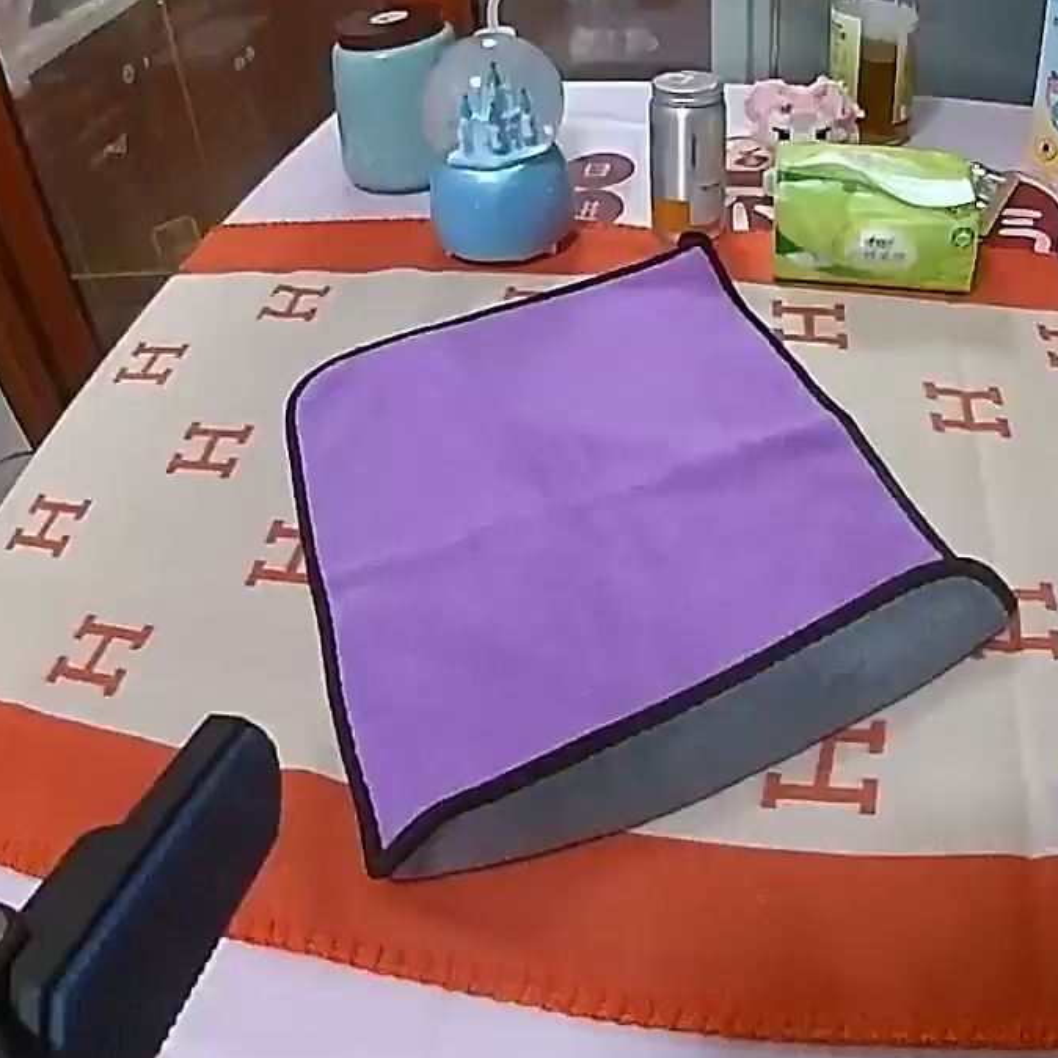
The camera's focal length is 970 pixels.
For my lab report, what is the width of the purple towel near 611,565?
Options: 293 mm | 482 mm
293 mm
Estimate the real-world distance between the silver can near 689,118 and the purple towel near 611,565.
Options: 1159 mm | 323 mm | 612 mm | 171 mm
323 mm
How far is the purple towel near 611,565 from me, looking through this camera?
Options: 889 mm | 634 mm | 453 mm
453 mm
